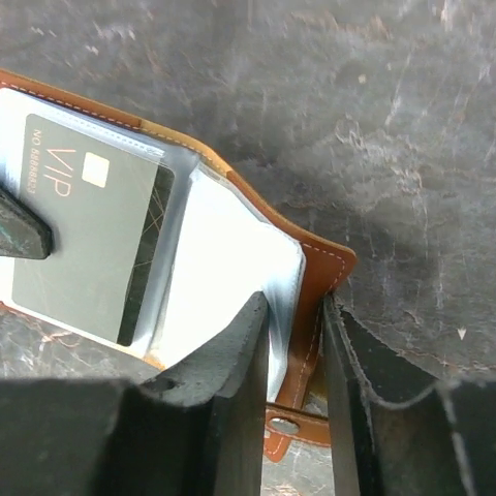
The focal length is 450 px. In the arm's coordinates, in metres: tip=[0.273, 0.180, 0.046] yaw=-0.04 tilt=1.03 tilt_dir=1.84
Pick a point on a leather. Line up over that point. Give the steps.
Leather: at (330, 257)
Spot straight below the gripper: (296, 299)
Offset right in the picture: about 0.015 m
Offset up in the picture: about 0.014 m
Picture right, in the arm's axes = (cos(yaw), sin(yaw)) = (cos(-0.04), sin(-0.04)) = (0.999, -0.040)
Picture up, in the arm's axes = (-sin(yaw), cos(yaw)) = (0.040, 0.999)
Move = offset right * picture right + offset up * picture up = 0.015 * (0.999, -0.040) + 0.014 * (0.040, 0.999) = (0.016, 0.013) m
New position = tip + move = (0.273, 0.180) + (0.016, 0.013) = (0.289, 0.193) m
Length of the move = sqrt(0.016^2 + 0.013^2) = 0.021 m
Lined up already (within 0.02 m)? 0.021 >= 0.02, so no
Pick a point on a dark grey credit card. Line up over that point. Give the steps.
Dark grey credit card: at (95, 190)
Spot straight below the gripper: (296, 299)
Offset right in the picture: about -0.069 m
Offset up in the picture: about 0.039 m
Picture right, in the arm's axes = (cos(yaw), sin(yaw)) = (cos(-0.04), sin(-0.04)) = (0.999, -0.040)
Picture up, in the arm's axes = (-sin(yaw), cos(yaw)) = (0.040, 0.999)
Move = offset right * picture right + offset up * picture up = -0.069 * (0.999, -0.040) + 0.039 * (0.040, 0.999) = (-0.067, 0.042) m
New position = tip + move = (0.273, 0.180) + (-0.067, 0.042) = (0.206, 0.222) m
Length of the move = sqrt((-0.067)^2 + 0.042^2) = 0.079 m
Lined up already (within 0.02 m)? 0.079 >= 0.02, so no
